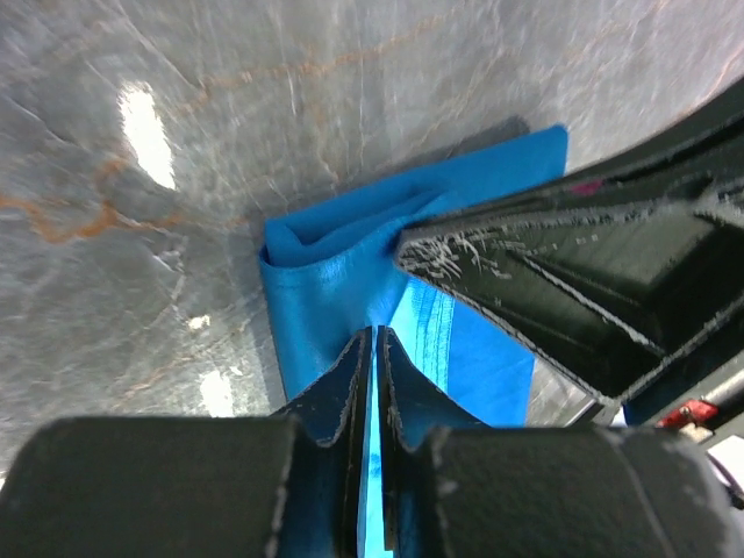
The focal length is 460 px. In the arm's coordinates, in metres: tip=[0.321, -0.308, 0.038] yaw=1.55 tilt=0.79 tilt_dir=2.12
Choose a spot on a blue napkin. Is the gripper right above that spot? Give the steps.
Blue napkin: at (334, 284)
Going straight down, the gripper lands at: (361, 329)
Gap right in the picture ≈ -0.010 m
Gap up in the picture ≈ 0.022 m
Picture right, in the arm's axes = (cos(yaw), sin(yaw)) = (cos(1.55), sin(1.55)) = (0.021, 1.000)
Picture up, in the arm's axes = (-sin(yaw), cos(yaw)) = (-1.000, 0.021)
Move = gap right * picture right + gap up * picture up = -0.010 * (0.021, 1.000) + 0.022 * (-1.000, 0.021) = (-0.022, -0.010) m
Target = tip + move = (0.321, -0.308) + (-0.022, -0.010) = (0.299, -0.318) m
Length of the move = sqrt((-0.022)^2 + (-0.010)^2) = 0.024 m
Lined up (within 0.02 m)? 0.024 >= 0.02, so no
